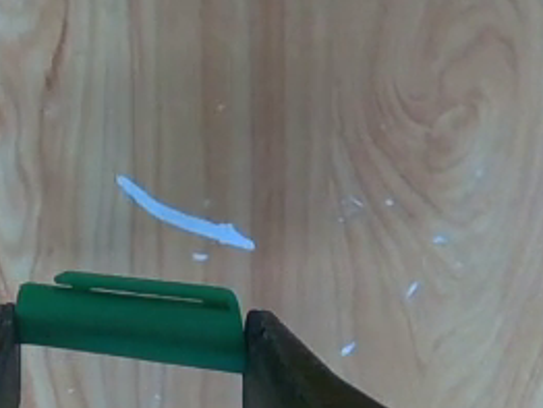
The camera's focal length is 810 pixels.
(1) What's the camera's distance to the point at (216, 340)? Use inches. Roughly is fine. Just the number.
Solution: 6
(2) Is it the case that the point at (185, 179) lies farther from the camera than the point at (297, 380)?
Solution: Yes
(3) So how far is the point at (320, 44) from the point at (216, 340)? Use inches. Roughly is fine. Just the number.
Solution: 2
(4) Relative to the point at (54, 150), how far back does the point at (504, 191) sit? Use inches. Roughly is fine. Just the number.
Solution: 1
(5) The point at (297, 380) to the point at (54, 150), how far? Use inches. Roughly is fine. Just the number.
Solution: 3
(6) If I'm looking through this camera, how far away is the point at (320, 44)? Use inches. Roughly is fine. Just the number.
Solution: 6
